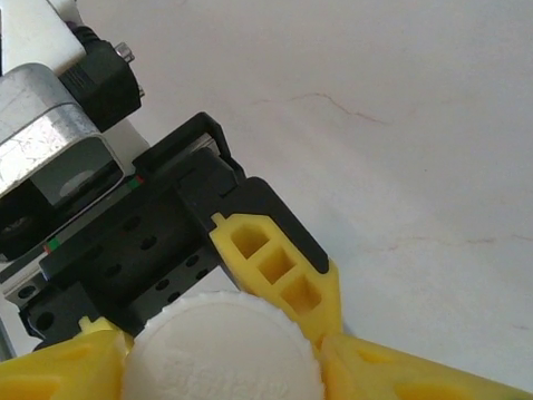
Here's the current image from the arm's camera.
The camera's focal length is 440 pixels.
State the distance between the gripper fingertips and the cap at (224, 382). 0.5 inches
